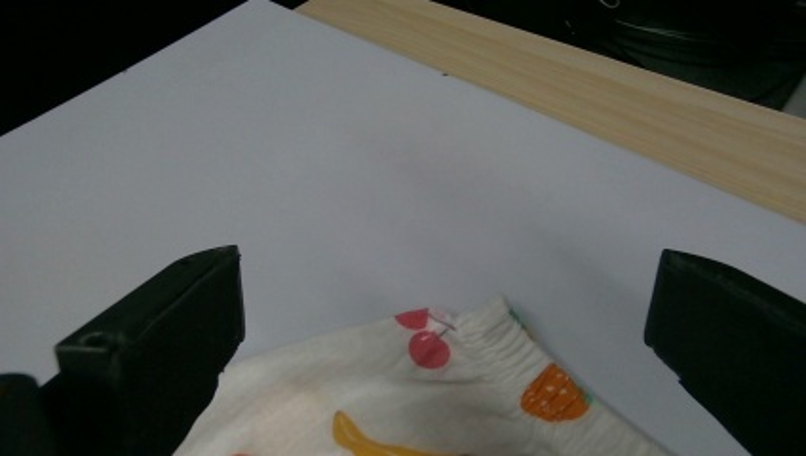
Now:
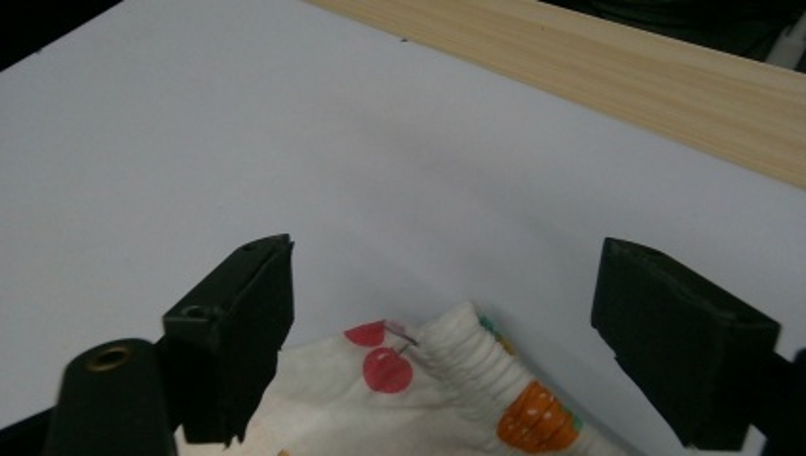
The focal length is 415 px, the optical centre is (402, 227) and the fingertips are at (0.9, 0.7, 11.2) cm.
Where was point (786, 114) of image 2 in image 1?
[787, 155]
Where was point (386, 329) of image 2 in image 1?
[429, 316]
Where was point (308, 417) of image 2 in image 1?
[360, 385]
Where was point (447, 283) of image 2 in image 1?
[467, 286]
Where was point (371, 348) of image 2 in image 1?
[416, 331]
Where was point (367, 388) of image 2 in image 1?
[413, 364]
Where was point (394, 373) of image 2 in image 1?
[434, 352]
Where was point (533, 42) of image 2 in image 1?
[558, 80]
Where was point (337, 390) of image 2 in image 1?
[386, 364]
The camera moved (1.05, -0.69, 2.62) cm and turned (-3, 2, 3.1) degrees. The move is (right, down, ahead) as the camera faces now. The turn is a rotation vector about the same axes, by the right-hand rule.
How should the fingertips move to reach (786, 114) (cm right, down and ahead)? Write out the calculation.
Same point in image 1: (787, 155)
Lens distortion: small
Without the rotation = (787, 155) rotated by (3, -2, -3.1) degrees = (760, 115)
Parallax in x = 760 - 786 = -26 px
Pixels from centre = 760 - 402 = 358 px
Depth = (focal length * move right - pixels from centre * move ahead) / parallax = (415 * 1.05 - 358 * 2.62) / (-26) = (435.75 - 937.96) / (-26) = -502.21 / (-26) = 19.3 cm
Right of the camera = (x - centre x) * depth / focal length = (786 - 402) * 19.3 / 415 = 17.9 cm
Down from the camera = (y - centre y) * depth / focal length = (114 - 227) * 19.3 / 415 = -5.3 cm
From the fingertips = (right, down, depth) - fingertips = (17.9, -5.3, 19.3) - (0.9, 0.7, 11.2) = (17.0, -6.0, 8.1) cm
Between the fingers? no
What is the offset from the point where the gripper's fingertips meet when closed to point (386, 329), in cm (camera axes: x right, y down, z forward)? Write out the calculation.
Same point in image 1: (429, 316)
Lens distortion: small
Without the rotation = (429, 316) rotated by (3, -2, -3.1) degrees = (418, 292)
Parallax in y = 292 - 329 = -37 px
Pixels from centre = 292 - 227 = 65 px
Depth = (focal length * move down - pixels from centre * move ahead) / parallax = (415 * (-0.69) - 65 * 2.62) / (-37) = (-286.35 - 170.3) / (-37) = -456.65 / (-37) = 12.3 cm
Right of the camera = (x - centre x) * depth / focal length = (386 - 402) * 12.3 / 415 = -0.5 cm
Down from the camera = (y - centre y) * depth / focal length = (329 - 227) * 12.3 / 415 = 3.0 cm
From the fingertips = (right, down, depth) - fingertips = (-0.5, 3.0, 12.3) - (0.9, 0.7, 11.2) = (-1.4, 2.3, 1.1) cm
Between the fingers? no
